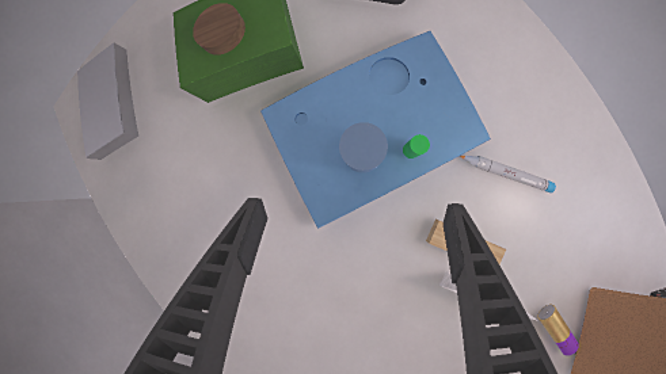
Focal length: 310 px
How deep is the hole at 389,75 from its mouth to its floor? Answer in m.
0.004
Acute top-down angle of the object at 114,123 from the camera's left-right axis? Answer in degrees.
69
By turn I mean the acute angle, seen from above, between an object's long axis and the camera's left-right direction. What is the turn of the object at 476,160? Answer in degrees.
16
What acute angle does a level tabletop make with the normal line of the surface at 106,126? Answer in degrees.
90
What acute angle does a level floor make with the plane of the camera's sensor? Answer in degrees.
5
